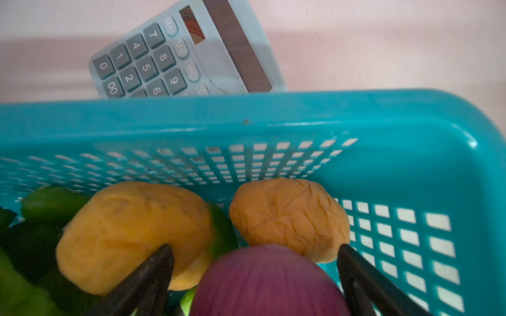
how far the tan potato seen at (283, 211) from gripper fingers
2.9 centimeters.
